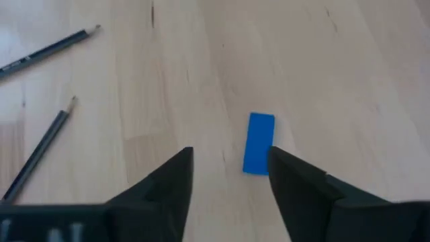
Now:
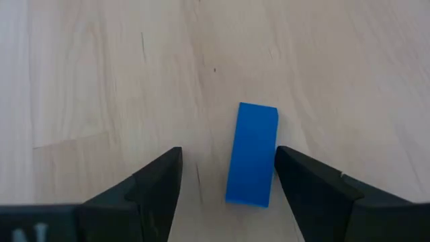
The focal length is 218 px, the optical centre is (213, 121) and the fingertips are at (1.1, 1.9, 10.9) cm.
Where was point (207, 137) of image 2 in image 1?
[229, 135]
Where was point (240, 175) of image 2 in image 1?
[250, 158]
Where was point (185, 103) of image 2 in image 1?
[215, 113]
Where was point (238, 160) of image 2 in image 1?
[249, 152]
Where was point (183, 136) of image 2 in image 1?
[213, 134]
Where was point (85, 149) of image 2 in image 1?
[154, 142]
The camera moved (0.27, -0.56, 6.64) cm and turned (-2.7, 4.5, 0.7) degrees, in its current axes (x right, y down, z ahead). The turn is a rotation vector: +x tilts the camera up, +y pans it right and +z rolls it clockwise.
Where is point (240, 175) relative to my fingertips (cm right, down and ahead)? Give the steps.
Same point in image 1: (250, 158)
Lens distortion: small
With the camera's turn undone = (250, 158) rotated by (2.7, -4.5, -0.7) degrees = (233, 147)
Parallax in y = 147 - 175 = -28 px
Pixels from centre = 147 - 121 = 26 px
Depth = (focal length · move down - pixels from centre · move ahead) / parallax = (218 · (-0.56) - 26 · 6.64) / (-28) = (-122.08 - 172.64) / (-28) = -294.72 / (-28) = 10.5 cm
Right of the camera = (x - centre x) · depth / focal length = (240 - 213) · 10.5 / 218 = 1.3 cm
Down from the camera = (y - centre y) · depth / focal length = (175 - 121) · 10.5 / 218 = 2.6 cm
From the fingertips = (right, down, depth) - fingertips = (1.3, 2.6, 10.5) - (1.1, 1.9, 10.9) = (0.2, 0.7, -0.4) cm
Between the fingers? yes
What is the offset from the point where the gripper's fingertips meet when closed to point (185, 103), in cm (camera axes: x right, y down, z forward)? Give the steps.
Same point in image 1: (215, 113)
Lens distortion: small
With the camera's turn undone = (215, 113) rotated by (2.7, -4.5, -0.7) degrees = (198, 103)
Parallax in x = 198 - 185 = 13 px
Pixels from centre = 198 - 213 = -15 px
Depth = (focal length · move right - pixels from centre · move ahead) / parallax = (218 · 0.27 - (-15) · 6.64) / 13 = (58.86 - (-99.6)) / 13 = 158.46 / 13 = 12.2 cm
Right of the camera = (x - centre x) · depth / focal length = (185 - 213) · 12.2 / 218 = -1.6 cm
Down from the camera = (y - centre y) · depth / focal length = (103 - 121) · 12.2 / 218 = -1.0 cm
From the fingertips = (right, down, depth) - fingertips = (-1.6, -1.0, 12.2) - (1.1, 1.9, 10.9) = (-2.7, -2.9, 1.3) cm
Between the fingers? no
